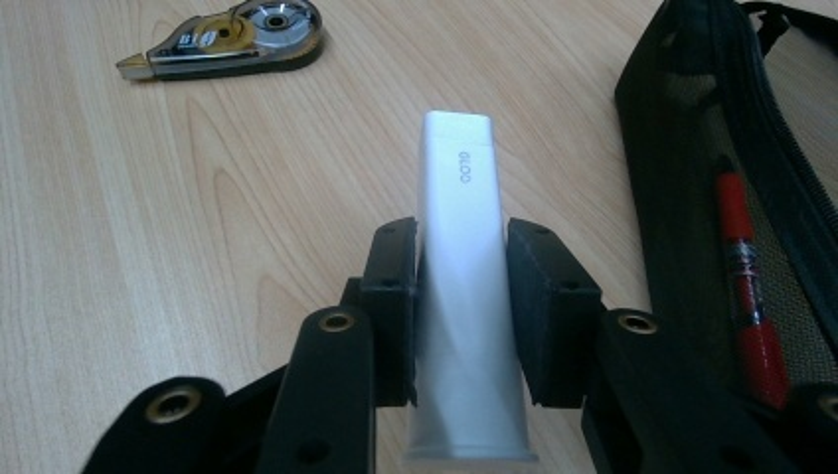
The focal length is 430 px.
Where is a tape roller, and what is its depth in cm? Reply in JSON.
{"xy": [263, 36], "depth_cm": 22.1}
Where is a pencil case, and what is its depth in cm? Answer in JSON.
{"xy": [728, 83], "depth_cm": 14.0}
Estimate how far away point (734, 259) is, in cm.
12.5
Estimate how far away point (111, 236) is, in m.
0.171
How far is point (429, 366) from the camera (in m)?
0.087
